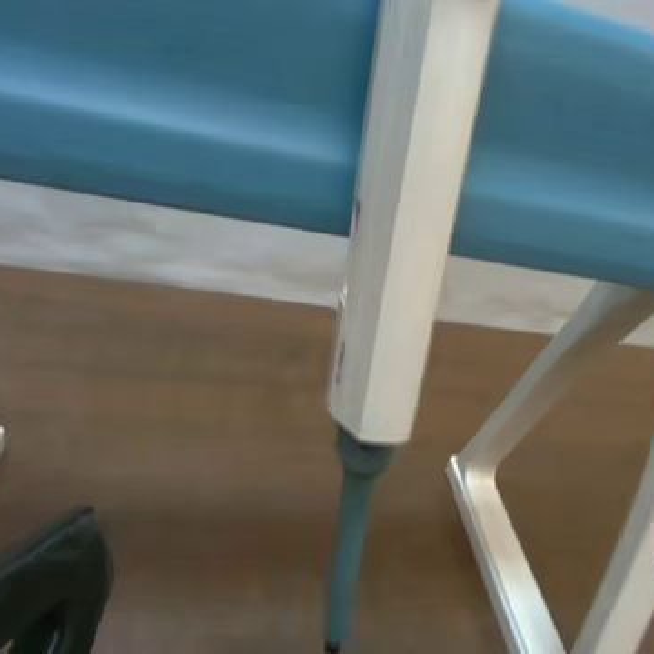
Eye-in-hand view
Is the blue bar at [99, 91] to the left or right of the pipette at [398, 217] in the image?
Left.

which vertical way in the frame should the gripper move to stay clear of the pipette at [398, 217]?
Down.

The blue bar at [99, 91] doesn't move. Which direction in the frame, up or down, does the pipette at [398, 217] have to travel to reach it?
Up.

